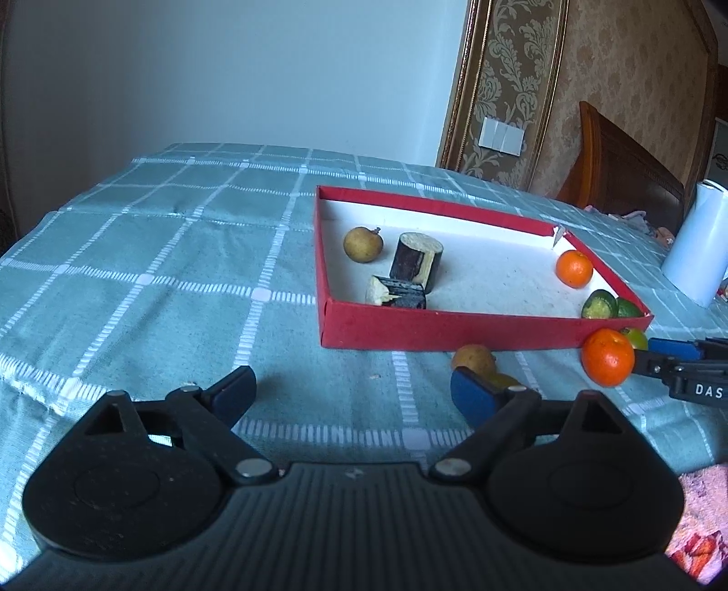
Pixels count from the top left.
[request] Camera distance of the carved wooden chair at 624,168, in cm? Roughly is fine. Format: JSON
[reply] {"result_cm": 109}
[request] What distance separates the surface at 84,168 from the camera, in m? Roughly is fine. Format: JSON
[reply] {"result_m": 0.63}
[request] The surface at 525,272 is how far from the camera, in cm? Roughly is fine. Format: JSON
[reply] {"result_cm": 32}
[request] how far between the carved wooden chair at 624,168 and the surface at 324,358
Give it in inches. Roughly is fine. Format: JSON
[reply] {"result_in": 64}
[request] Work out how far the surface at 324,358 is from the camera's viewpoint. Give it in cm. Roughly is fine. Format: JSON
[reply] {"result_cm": 19}
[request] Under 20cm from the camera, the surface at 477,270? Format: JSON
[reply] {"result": false}
